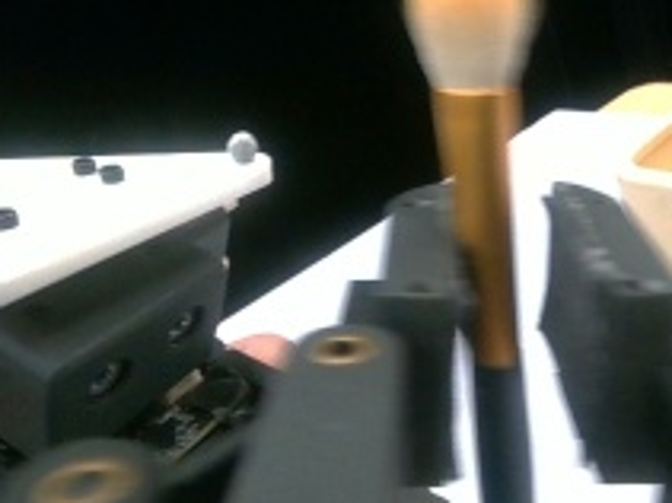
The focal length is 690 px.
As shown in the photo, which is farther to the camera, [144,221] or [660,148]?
[660,148]

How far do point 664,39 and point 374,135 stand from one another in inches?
24.93

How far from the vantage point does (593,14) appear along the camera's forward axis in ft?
3.832

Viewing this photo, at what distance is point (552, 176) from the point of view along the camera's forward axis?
1.597 feet

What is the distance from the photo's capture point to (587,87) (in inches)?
47.45

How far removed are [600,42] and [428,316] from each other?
4.128 ft

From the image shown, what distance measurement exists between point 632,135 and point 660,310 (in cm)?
46.5

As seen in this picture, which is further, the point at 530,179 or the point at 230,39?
the point at 230,39

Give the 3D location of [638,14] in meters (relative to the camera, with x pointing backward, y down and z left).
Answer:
(-1.178, -0.428, -0.541)

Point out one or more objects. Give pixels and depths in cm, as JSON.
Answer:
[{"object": "brush", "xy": [479, 202], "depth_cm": 9.0}]

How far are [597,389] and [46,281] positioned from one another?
0.091 m

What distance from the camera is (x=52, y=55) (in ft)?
2.534

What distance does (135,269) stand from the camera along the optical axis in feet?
0.478

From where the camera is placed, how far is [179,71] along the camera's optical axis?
835mm

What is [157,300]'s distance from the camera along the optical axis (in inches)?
5.62

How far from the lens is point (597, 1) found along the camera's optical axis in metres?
1.162

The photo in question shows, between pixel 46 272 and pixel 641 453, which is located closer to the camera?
pixel 641 453

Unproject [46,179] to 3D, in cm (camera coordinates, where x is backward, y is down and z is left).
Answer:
(-14.2, -1.4, 5.4)
